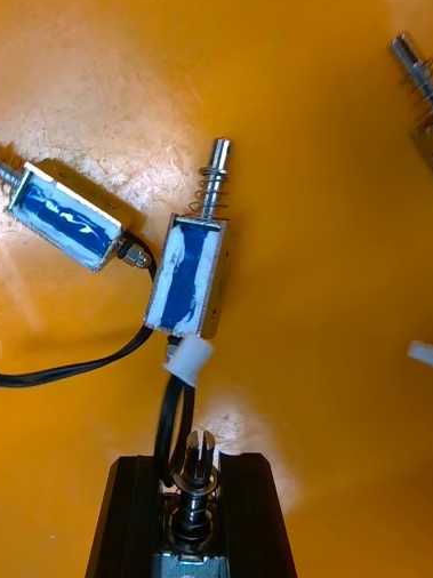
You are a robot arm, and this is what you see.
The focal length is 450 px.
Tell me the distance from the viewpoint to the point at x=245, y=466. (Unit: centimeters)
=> 10.1 cm
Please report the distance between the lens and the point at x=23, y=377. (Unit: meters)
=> 0.140 m
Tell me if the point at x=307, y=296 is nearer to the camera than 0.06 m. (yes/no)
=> no
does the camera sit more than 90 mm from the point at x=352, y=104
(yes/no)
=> yes
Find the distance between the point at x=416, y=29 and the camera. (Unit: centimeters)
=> 11.6 cm
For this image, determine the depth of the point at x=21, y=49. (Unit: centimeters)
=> 11.4 cm
